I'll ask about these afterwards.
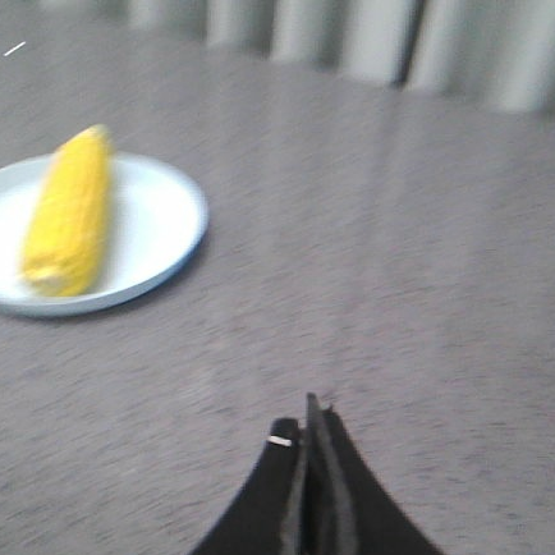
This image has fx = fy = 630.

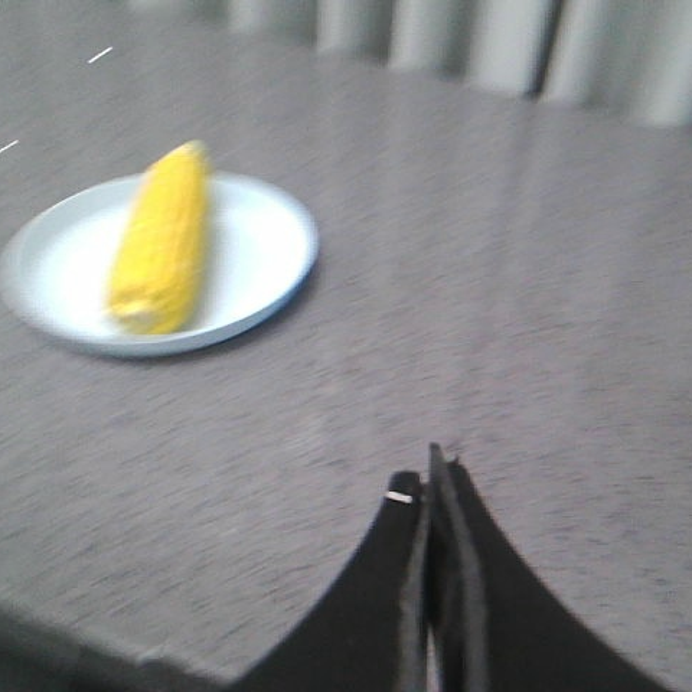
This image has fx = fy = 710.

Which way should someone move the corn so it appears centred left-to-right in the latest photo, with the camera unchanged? right
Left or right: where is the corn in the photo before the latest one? left
